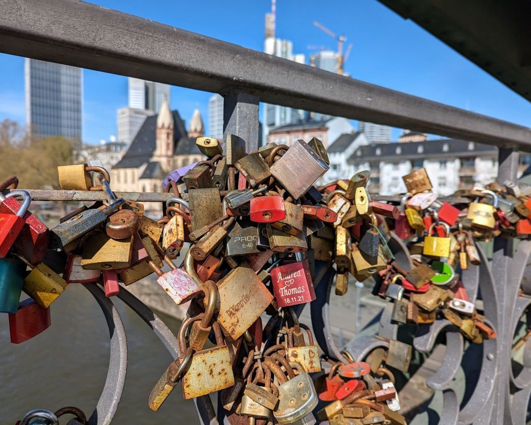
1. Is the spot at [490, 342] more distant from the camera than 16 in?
Yes
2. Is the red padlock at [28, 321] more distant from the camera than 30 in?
No
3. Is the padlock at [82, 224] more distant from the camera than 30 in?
No
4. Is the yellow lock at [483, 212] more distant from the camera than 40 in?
No
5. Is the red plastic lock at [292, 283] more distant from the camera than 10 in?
Yes
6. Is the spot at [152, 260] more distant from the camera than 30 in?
No
